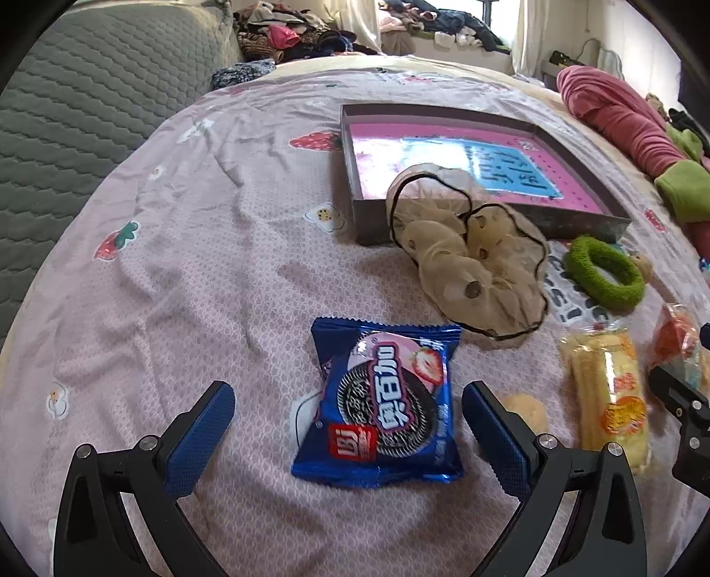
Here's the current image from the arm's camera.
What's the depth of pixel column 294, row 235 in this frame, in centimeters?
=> 18.5 cm
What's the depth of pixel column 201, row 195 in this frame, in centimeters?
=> 22.6 cm
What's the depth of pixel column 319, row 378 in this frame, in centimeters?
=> 12.6 cm
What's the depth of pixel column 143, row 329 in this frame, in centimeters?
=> 14.2 cm
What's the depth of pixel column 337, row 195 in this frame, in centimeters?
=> 21.7 cm
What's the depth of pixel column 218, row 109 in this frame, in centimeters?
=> 40.6 cm
